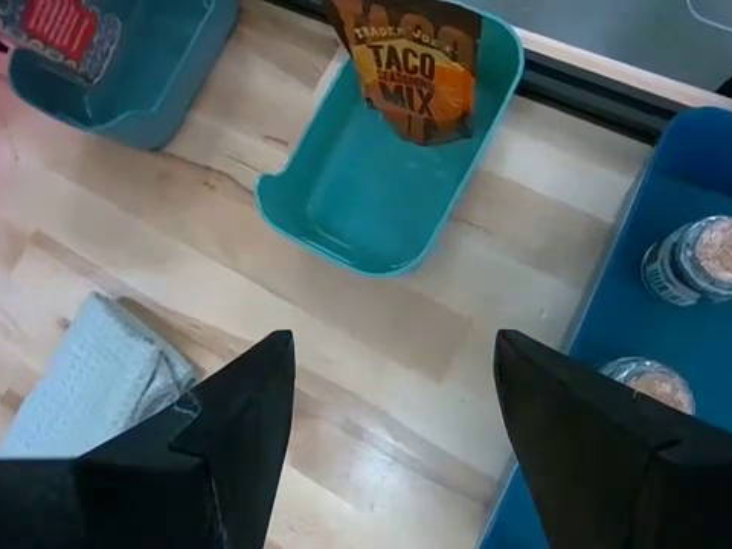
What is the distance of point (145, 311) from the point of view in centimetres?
34.2

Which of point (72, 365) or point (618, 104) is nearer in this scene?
point (618, 104)

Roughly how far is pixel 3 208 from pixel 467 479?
1.286ft

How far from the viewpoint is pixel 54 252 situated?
1.195 feet

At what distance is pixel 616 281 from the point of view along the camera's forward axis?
28.7 centimetres

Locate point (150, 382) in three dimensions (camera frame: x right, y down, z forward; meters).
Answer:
(-0.133, 0.066, 0.304)

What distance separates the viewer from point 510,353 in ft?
0.32

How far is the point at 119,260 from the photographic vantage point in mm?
353

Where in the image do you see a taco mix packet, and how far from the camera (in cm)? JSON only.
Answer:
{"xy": [406, 69], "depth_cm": 25.3}

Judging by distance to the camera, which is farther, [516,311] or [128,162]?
[128,162]

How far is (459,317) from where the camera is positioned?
30.2 cm

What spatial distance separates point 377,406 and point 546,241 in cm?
14.2

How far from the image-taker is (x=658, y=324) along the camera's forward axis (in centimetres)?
27.9

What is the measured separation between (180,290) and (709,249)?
0.31 m

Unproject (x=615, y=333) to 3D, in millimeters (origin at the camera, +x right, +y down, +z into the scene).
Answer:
(141, 33, 283)

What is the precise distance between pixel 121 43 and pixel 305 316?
0.26 metres

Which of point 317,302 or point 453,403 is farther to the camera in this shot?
point 317,302

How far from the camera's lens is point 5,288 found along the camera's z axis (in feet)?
1.21
